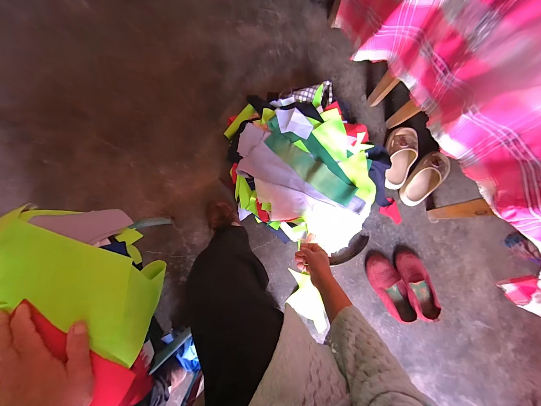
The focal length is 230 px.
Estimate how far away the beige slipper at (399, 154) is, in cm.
80.9
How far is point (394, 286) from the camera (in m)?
0.73
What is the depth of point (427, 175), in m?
0.78
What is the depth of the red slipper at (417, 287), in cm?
76.7
